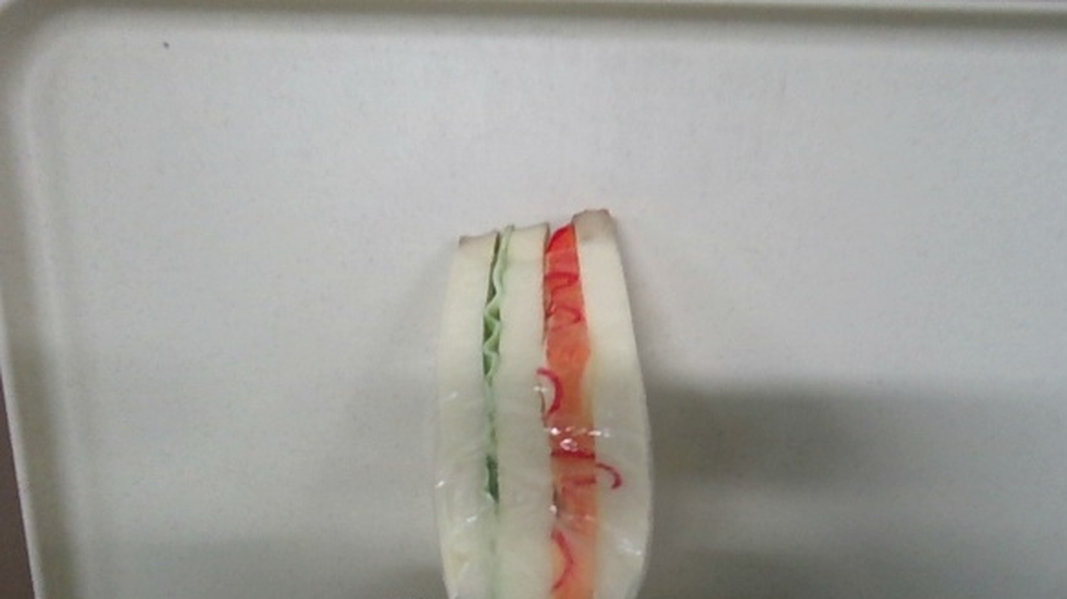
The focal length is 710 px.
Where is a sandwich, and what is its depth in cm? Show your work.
Pixel: (546, 508)
Opposite edges: (438, 523), (652, 523)
Apparent span = 652 - 438 = 214 px
Physical span: about 4.6 cm
Distance = focal length * physical span / apparent span = 710 * 4.6 / 214 = 15.3 cm
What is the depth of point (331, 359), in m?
0.22
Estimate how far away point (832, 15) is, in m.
0.20
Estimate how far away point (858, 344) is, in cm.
21.7
